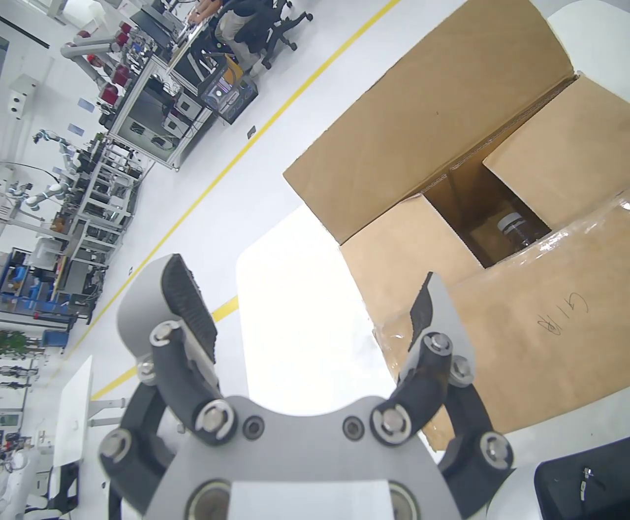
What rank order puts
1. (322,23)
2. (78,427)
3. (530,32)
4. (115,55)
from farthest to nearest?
(115,55)
(322,23)
(78,427)
(530,32)

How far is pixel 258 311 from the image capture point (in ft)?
2.046

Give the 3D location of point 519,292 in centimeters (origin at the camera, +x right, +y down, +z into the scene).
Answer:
(17.7, 2.6, 18.7)

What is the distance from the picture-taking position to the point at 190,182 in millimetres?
2836

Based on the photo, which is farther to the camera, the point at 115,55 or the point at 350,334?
the point at 115,55

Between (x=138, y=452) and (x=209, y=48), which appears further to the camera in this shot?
(x=209, y=48)

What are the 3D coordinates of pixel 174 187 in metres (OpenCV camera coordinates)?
(-1.779, -0.998, 3.132)

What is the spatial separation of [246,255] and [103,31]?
3.778 meters

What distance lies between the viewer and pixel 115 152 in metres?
4.379

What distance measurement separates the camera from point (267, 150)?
195.8 centimetres

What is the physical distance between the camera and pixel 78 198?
12.657 ft

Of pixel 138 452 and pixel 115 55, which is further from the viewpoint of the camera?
pixel 115 55

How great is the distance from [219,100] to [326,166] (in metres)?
2.748

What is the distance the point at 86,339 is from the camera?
13.259 ft

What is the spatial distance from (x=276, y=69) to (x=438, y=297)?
9.656ft

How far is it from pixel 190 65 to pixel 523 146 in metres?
3.159

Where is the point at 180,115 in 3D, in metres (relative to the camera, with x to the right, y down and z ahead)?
(-1.501, -1.734, 2.724)

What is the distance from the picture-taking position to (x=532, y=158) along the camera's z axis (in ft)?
0.744

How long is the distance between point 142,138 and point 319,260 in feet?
11.315

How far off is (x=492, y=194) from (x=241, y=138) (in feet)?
8.063

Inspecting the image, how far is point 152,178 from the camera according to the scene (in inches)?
155.54

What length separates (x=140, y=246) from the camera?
11.127 feet

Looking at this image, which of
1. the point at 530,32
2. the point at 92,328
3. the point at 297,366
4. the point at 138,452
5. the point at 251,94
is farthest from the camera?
the point at 92,328
